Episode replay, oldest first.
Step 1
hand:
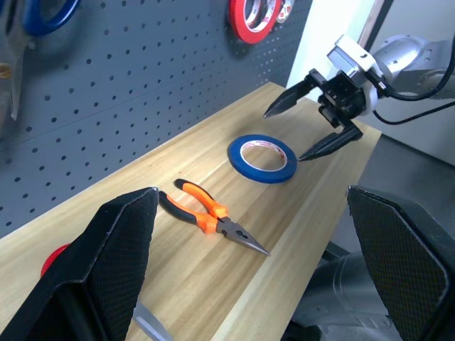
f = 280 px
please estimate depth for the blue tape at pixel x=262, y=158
48 cm.
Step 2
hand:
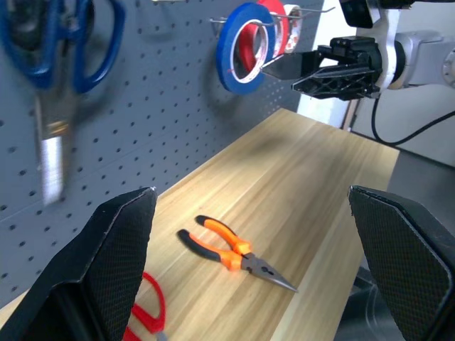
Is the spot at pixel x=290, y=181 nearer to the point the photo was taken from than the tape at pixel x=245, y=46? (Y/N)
N.
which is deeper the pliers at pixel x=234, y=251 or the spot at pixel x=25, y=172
The pliers at pixel x=234, y=251.
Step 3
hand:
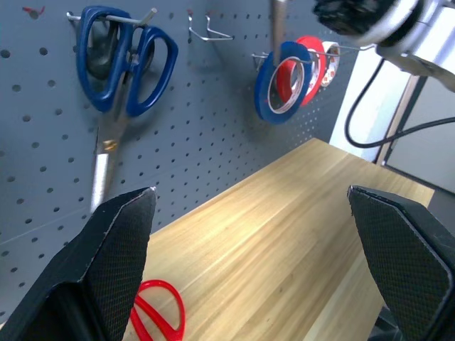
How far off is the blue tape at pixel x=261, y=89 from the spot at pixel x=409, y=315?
34 cm.
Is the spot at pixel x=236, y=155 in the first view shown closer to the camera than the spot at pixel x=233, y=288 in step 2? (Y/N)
N.
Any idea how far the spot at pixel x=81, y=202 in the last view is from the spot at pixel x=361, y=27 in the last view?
31 cm.
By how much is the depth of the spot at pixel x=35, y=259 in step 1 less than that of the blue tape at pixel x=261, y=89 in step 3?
8 cm.
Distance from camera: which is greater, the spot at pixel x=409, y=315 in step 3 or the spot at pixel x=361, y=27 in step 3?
The spot at pixel x=361, y=27 in step 3.
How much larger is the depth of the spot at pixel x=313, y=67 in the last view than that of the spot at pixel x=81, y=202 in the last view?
17 cm.
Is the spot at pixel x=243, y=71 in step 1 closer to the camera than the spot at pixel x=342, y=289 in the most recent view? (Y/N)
N.
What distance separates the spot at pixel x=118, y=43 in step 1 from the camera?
29 cm.
